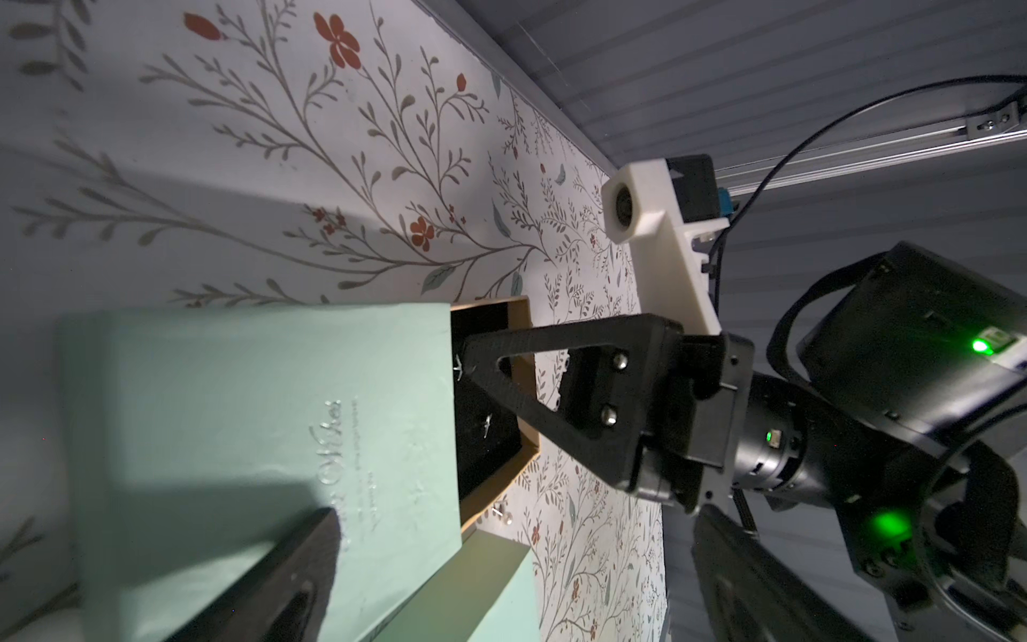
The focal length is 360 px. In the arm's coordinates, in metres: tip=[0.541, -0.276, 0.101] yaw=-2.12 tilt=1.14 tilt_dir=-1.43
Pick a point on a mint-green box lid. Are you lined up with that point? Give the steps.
Mint-green box lid: at (240, 418)
Going straight down, the gripper lands at: (399, 498)
Gap right in the image ~ -0.048 m
Gap up in the image ~ 0.027 m
Image right, in the arm's axes = (cos(yaw), sin(yaw)) = (cos(-2.12), sin(-2.12)) = (-0.522, -0.853)
Image up, in the arm's axes = (-sin(yaw), cos(yaw)) = (0.853, -0.522)
Move = gap right * image right + gap up * image up = -0.048 * (-0.522, -0.853) + 0.027 * (0.853, -0.522) = (0.048, 0.027) m
New position = tip + move = (0.541, -0.276) + (0.048, 0.027) = (0.589, -0.249) m
Length of the move = sqrt(0.048**2 + 0.027**2) = 0.055 m
Lined up (within 0.02 m)? 0.055 >= 0.02, so no
